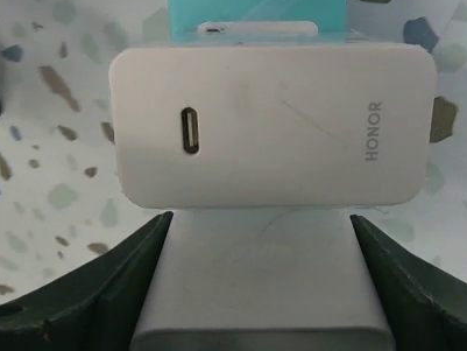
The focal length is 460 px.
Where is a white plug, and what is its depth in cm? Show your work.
Location: (250, 124)
Endpoints: (114, 127), (429, 123)
Size in pixels = √((429 − 114)² + (127 − 123)²) = 315 px
Real size ≈ 5.8 cm
Depth = focal length × real size ÷ size in pixels = 460 × 5.8 ÷ 315 = 8.5 cm
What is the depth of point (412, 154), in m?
0.09
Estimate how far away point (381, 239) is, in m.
0.12
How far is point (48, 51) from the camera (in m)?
0.24
